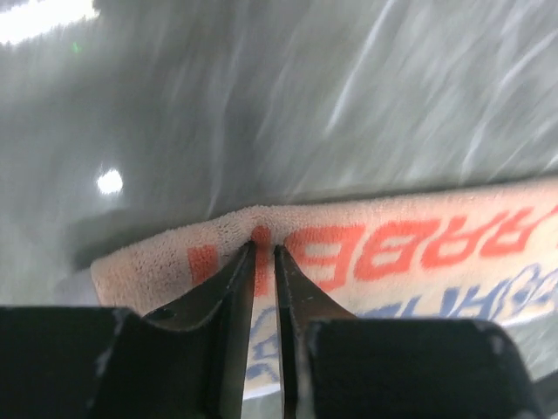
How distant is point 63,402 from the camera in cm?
2.9

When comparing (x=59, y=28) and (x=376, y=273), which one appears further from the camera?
(x=376, y=273)

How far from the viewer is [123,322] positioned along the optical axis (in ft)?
0.116

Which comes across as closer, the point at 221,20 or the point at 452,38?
the point at 221,20

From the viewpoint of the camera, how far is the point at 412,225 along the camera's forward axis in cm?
17.2

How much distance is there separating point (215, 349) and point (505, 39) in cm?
16.0

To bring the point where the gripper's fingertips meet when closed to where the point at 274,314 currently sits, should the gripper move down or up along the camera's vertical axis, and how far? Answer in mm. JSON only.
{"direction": "down", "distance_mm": 34}

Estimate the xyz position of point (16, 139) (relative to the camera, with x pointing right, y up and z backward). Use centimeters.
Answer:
(-8.0, 2.2, -10.3)

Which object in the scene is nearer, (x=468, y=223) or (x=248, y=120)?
(x=248, y=120)

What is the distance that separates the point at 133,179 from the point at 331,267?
0.100 metres

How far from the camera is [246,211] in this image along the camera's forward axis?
0.141m

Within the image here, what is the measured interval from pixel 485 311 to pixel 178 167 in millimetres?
224

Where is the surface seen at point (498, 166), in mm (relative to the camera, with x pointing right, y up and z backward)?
(114, 23, -175)

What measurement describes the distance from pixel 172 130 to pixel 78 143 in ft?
0.097

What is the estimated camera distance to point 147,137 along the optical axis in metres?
0.115

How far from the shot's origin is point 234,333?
0.295ft

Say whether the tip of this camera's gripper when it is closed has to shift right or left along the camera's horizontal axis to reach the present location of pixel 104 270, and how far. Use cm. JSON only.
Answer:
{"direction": "left", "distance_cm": 6.2}

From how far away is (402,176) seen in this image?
0.519 ft

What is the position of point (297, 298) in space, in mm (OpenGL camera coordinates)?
(5, -22, -86)

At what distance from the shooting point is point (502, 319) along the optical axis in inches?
9.59

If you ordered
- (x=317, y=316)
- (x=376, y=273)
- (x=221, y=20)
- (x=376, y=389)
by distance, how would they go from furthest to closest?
(x=376, y=273), (x=221, y=20), (x=317, y=316), (x=376, y=389)

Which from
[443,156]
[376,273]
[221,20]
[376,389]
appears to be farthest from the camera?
[376,273]

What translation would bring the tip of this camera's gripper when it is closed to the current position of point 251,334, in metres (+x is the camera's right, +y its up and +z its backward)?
(-0.007, -0.044, -0.021)

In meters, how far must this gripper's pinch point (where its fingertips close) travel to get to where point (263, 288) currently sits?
0.023

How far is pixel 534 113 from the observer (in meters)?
0.164

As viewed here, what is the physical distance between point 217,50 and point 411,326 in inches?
4.04

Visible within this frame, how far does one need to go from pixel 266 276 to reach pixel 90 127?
0.310 feet
